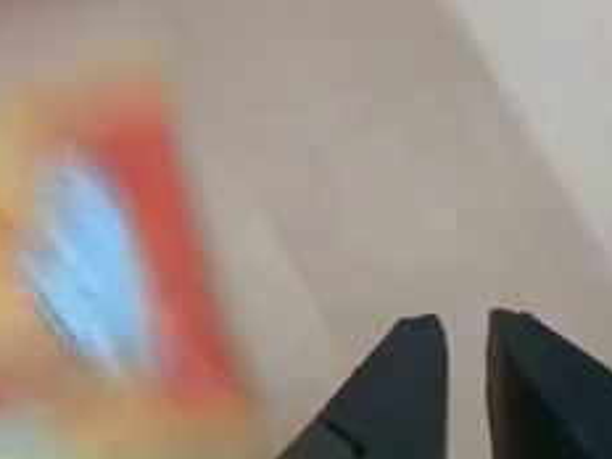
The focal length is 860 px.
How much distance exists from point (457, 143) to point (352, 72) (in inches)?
0.91

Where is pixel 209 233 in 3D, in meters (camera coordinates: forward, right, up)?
(0.151, -0.016, -0.001)

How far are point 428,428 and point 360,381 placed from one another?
0.041ft

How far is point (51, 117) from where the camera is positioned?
15.6 cm

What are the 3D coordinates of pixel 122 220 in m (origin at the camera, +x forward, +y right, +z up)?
(0.150, -0.031, 0.002)

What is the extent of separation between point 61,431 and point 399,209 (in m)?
0.067

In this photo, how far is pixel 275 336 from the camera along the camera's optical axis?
5.78 inches

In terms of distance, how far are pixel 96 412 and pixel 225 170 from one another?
4.6 centimetres

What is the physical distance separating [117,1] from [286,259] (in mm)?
58

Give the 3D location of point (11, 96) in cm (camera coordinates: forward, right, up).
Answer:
(15.7, -5.2, 2.4)

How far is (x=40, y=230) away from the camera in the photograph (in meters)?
0.152

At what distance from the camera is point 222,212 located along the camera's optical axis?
0.496 ft

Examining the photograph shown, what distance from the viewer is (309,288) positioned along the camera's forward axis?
148mm

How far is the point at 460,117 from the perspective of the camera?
151mm

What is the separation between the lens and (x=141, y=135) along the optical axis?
0.153 meters

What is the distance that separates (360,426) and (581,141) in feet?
0.308

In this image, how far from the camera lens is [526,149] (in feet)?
0.491

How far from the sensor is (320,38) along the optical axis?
156mm
